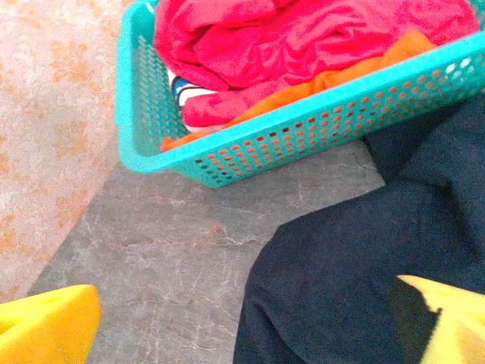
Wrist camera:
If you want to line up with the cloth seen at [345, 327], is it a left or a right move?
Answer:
Right.
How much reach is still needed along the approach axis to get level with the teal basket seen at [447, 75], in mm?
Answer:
165 millimetres.
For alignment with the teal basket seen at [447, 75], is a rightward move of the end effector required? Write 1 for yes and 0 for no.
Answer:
1
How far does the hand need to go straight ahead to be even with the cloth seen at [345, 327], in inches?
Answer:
2.7 inches.
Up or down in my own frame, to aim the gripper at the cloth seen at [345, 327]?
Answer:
Down.
